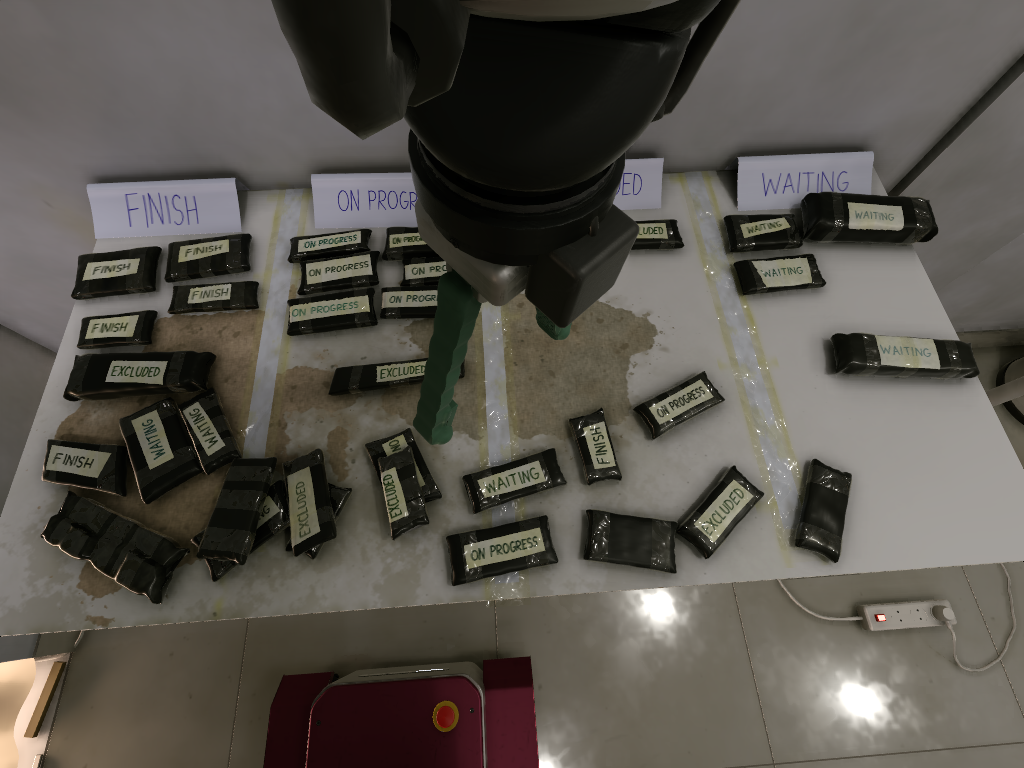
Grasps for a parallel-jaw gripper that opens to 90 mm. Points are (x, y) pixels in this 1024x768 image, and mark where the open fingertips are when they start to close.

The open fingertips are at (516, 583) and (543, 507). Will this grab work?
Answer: Yes

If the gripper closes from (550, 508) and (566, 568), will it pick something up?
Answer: No

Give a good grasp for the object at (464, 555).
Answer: [[494, 517], [507, 584]]

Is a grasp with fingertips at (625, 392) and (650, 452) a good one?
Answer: No

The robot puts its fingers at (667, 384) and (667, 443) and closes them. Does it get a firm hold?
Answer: Yes

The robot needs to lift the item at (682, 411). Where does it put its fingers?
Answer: [[662, 386], [692, 429]]

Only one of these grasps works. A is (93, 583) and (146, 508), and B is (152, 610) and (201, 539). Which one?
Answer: A

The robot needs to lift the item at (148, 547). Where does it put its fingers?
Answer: [[93, 578], [144, 511]]

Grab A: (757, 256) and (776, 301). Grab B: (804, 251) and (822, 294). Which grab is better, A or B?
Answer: A

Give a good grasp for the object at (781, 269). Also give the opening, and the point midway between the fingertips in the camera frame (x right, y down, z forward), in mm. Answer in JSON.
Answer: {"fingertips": [[770, 255], [790, 298]], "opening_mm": 75, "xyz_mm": [380, -152, 667]}

